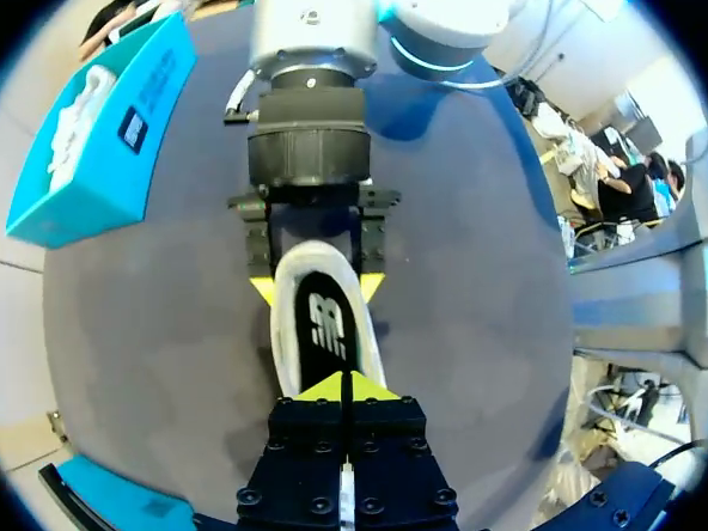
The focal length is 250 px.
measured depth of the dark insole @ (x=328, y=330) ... 0.22 m
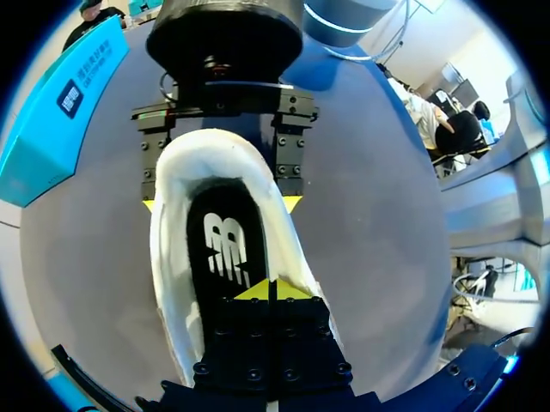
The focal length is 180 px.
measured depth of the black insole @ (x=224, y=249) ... 0.12 m
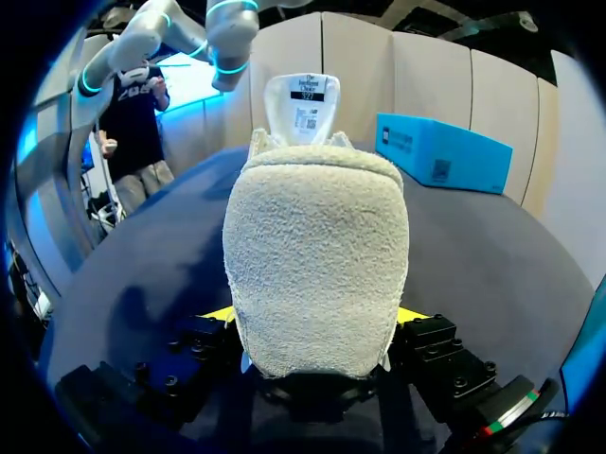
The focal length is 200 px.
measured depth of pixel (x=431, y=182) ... 0.36 m
